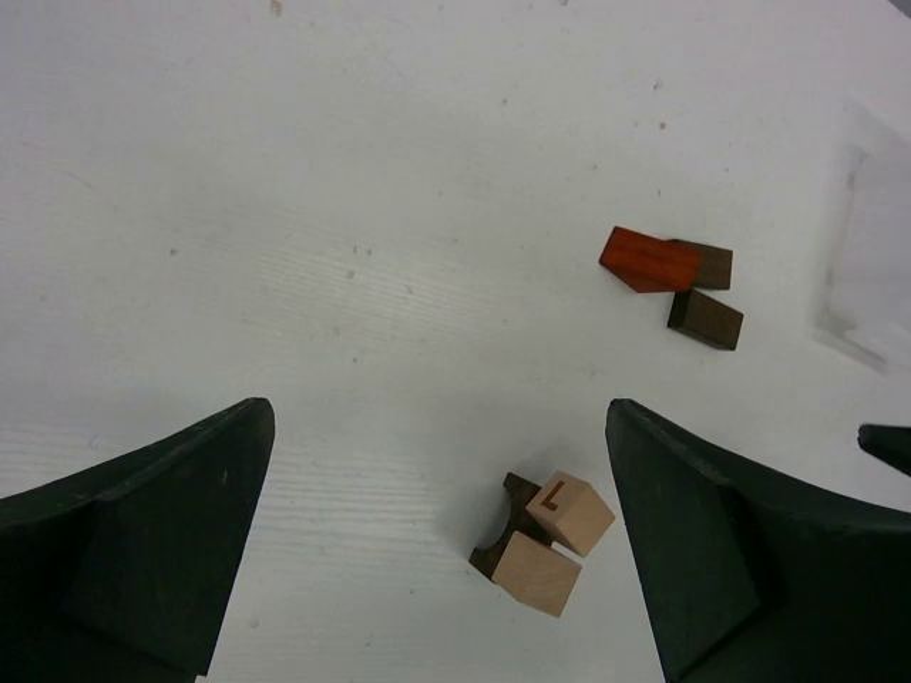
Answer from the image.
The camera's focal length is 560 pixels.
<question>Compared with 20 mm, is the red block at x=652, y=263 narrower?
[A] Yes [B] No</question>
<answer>[B]</answer>
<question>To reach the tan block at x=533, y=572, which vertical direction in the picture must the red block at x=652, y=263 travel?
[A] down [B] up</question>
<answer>[A]</answer>
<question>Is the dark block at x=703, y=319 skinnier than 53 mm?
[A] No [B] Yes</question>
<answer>[B]</answer>
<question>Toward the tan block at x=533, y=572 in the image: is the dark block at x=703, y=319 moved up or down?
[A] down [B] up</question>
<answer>[A]</answer>
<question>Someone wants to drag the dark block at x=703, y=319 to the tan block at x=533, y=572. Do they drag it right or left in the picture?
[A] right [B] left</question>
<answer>[B]</answer>
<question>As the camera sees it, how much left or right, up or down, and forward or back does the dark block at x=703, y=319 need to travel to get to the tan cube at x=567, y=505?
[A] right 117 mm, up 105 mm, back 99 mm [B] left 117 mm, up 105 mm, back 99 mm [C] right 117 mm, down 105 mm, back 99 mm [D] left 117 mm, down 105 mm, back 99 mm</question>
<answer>[D]</answer>
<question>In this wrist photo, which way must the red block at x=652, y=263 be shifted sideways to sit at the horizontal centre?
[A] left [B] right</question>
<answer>[A]</answer>
